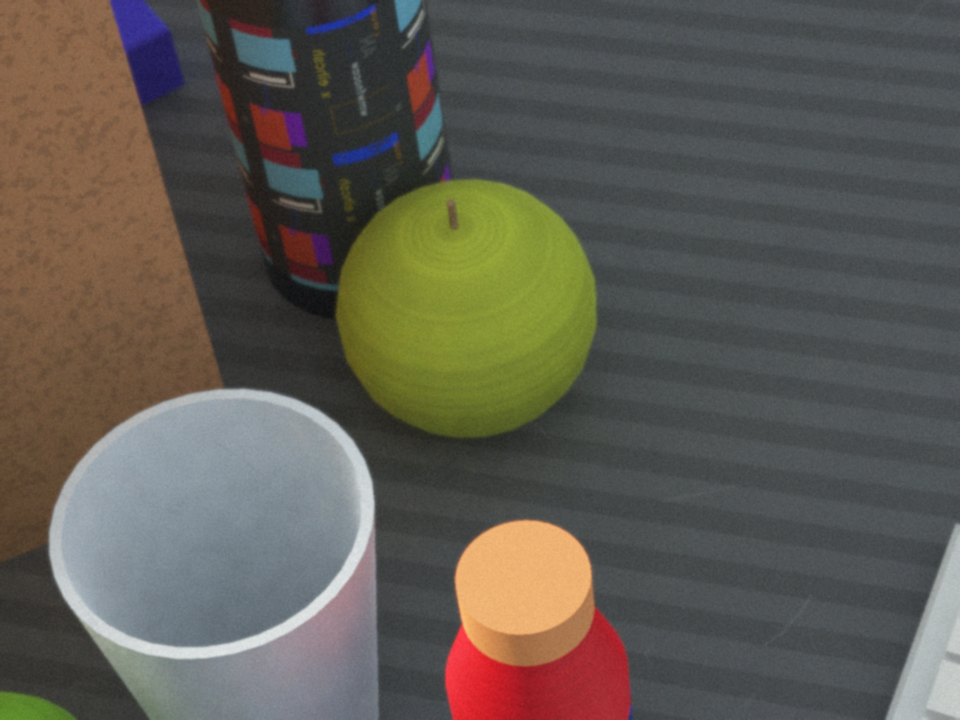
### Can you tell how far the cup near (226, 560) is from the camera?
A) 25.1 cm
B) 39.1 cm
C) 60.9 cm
C

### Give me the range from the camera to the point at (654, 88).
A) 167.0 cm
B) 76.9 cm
B

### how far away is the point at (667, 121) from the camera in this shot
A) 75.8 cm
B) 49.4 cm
A

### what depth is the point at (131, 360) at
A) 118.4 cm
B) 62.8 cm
B

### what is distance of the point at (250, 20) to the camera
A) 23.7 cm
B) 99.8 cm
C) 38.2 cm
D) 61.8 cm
D

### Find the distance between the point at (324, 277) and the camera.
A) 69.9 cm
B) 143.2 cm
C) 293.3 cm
A

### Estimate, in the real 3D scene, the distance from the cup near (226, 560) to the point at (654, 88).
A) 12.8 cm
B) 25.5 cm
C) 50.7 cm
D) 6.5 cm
B

